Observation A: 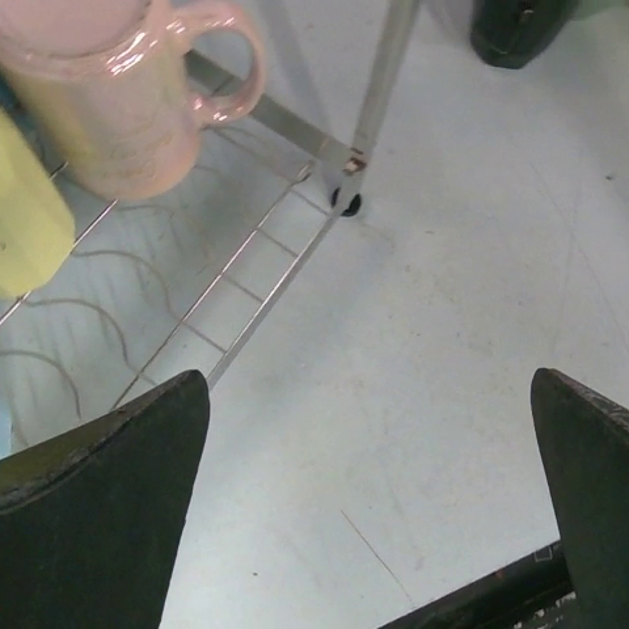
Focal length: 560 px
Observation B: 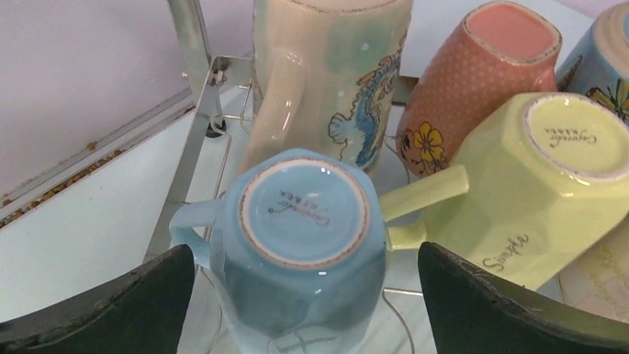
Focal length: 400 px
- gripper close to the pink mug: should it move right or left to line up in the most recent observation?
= right
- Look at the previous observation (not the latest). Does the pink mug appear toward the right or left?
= left
